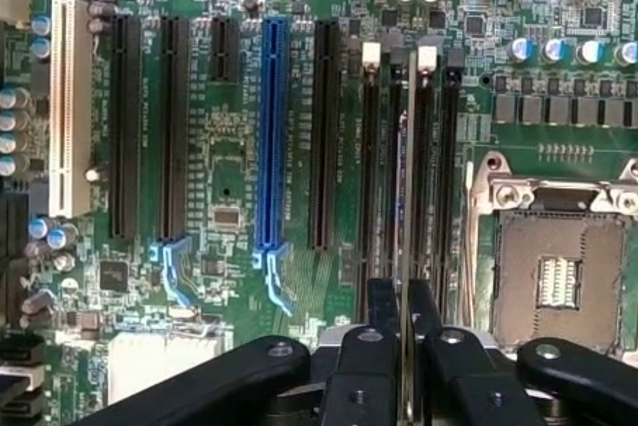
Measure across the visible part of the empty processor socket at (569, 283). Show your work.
Real size ~ 4.8 cm
Endpoints: (497, 279), (619, 287)
Apparent size = sqrt((619 - 497)**2 + (287 - 279)**2) = 122 px
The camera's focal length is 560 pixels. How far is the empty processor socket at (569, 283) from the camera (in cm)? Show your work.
Distance from the camera = focal length * real size / apparent size = 560 * 4.8 / 122 = 22.0 cm
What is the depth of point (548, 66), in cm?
21.7
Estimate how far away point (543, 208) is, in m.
0.218
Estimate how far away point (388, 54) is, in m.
0.218
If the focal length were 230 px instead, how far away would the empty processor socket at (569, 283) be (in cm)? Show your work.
Distance from the camera = focal length * real size / apparent size = 230 * 4.8 / 122 = 9.0 cm
